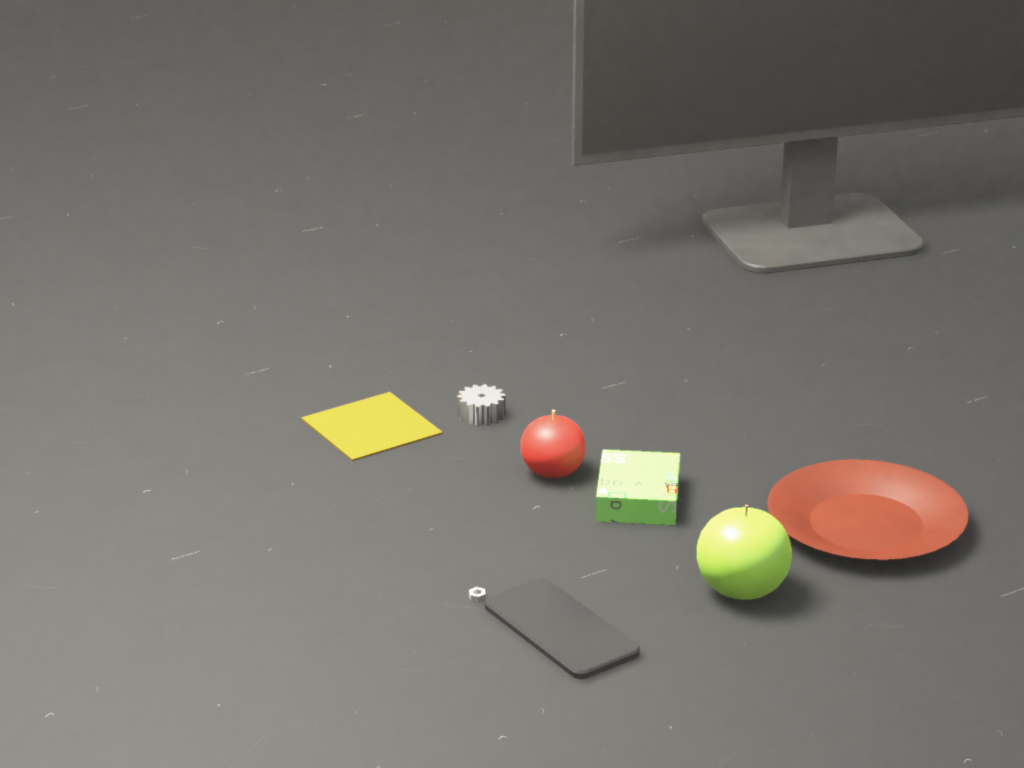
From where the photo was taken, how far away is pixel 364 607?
83.51 inches

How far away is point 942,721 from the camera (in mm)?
1971

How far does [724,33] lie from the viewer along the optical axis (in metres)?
2.68

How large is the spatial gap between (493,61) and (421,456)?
43.90 inches

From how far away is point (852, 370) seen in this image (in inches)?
99.38

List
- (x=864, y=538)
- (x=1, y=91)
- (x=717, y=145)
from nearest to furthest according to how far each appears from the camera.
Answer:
(x=864, y=538) → (x=717, y=145) → (x=1, y=91)

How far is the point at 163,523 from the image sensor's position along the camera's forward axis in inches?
88.50

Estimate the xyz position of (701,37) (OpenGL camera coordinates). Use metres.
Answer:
(0.205, 0.376, -2.673)

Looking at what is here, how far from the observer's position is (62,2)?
357.4cm

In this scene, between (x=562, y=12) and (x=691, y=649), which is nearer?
(x=691, y=649)

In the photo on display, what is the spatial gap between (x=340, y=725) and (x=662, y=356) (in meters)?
0.72

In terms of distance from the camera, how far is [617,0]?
2.62m

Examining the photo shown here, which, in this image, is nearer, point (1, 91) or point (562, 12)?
point (1, 91)

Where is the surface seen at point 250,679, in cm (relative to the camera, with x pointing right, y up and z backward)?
(-21.5, -24.3, -202.3)

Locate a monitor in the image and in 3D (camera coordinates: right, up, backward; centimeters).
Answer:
(791, 98), at (31.0, 31.7, -273.7)

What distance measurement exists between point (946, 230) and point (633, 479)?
2.445ft

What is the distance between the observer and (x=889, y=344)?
2.58m

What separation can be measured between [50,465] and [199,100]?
38.64 inches

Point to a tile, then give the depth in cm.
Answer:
[371, 426], 240.9 cm
